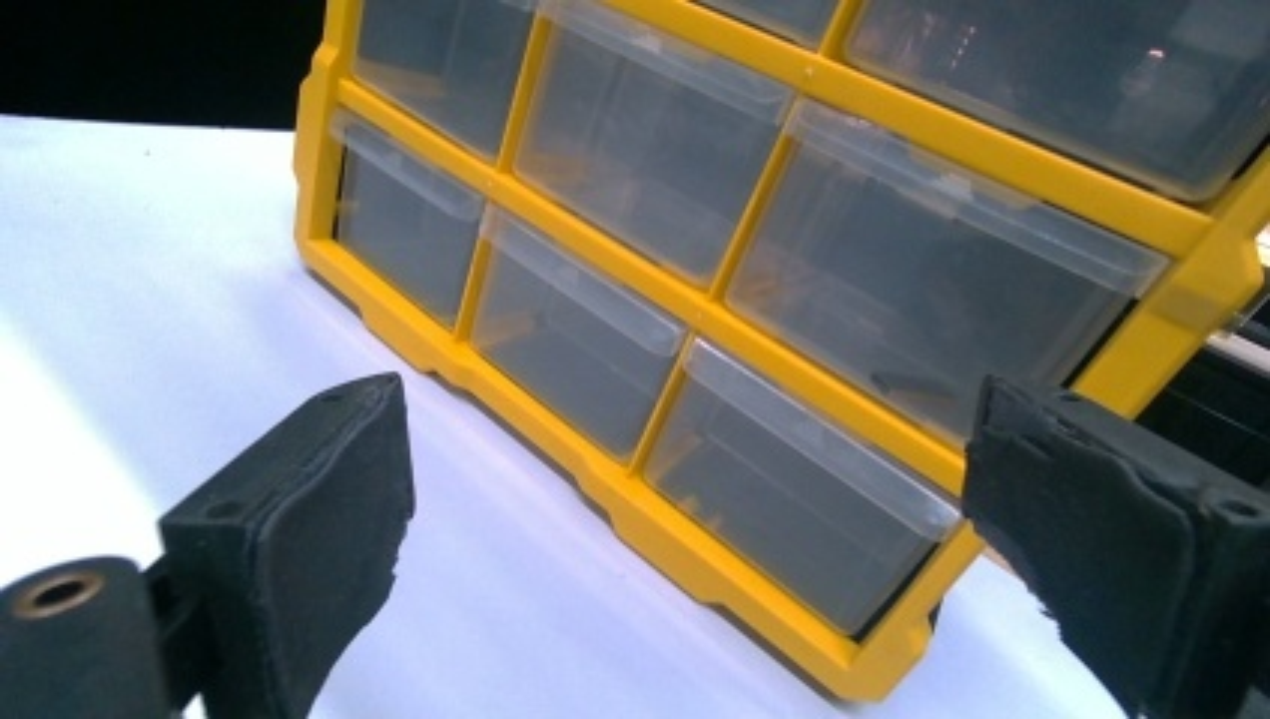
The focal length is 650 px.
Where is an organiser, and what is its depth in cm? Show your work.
Location: (831, 516)
Opposite edges: (678, 400), (907, 574)
Size in pixels = sqrt((907 - 678)^2 + (574 - 400)^2) = 288 px
Physical size: about 11.0 cm
Distance = focal length * physical size / size in pixels = 650 * 11.0 / 288 = 24.8 cm
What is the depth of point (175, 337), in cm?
31.2
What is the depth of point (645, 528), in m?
0.290
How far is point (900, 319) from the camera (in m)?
0.221
